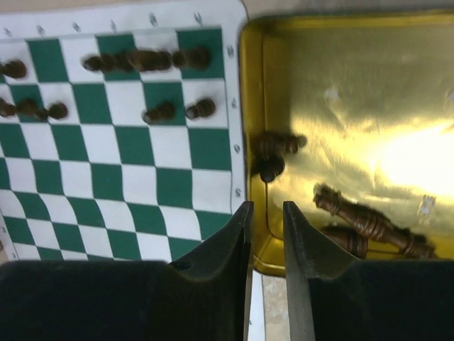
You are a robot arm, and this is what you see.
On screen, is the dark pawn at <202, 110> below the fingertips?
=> No.
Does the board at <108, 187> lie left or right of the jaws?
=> From what I can see, left.
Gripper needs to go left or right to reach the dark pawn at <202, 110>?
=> Left.
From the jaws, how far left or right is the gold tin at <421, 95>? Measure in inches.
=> 4.0 in to the right or so.
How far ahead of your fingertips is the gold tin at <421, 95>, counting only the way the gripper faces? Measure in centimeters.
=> Roughly 8.7 cm.
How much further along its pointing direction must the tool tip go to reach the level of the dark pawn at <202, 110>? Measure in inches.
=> Estimated 4.0 in.
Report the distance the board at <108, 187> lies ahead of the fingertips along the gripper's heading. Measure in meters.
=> The board at <108, 187> is 0.096 m ahead.
